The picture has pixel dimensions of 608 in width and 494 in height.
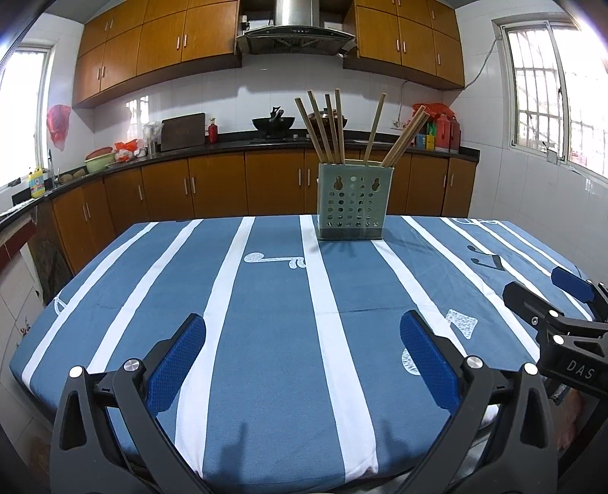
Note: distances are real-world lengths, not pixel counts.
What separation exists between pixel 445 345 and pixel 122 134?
258.5 centimetres

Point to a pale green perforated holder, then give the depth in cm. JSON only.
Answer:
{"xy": [350, 201], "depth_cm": 41.0}

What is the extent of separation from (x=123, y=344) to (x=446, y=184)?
82.46 inches

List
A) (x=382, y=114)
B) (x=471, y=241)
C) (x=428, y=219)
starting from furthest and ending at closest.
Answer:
(x=382, y=114) > (x=428, y=219) > (x=471, y=241)

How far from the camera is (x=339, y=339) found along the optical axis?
9.01 inches

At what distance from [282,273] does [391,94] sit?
2226 mm

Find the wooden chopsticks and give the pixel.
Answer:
[332, 125]

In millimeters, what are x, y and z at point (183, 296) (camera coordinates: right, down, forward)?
(-160, 67, 281)

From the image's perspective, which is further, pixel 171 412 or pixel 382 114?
pixel 382 114

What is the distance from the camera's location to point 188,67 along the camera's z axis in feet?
4.20

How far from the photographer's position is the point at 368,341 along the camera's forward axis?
22.5 cm

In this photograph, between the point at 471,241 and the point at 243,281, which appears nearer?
the point at 243,281

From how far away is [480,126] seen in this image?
4.640 feet

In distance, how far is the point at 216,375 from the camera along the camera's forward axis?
183mm

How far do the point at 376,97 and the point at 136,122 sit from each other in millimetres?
2246

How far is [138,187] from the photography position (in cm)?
131.9

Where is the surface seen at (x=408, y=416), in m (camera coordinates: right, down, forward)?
(0.088, 0.142, 0.143)

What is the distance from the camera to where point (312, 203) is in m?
1.58

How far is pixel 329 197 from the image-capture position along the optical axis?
1.316 feet
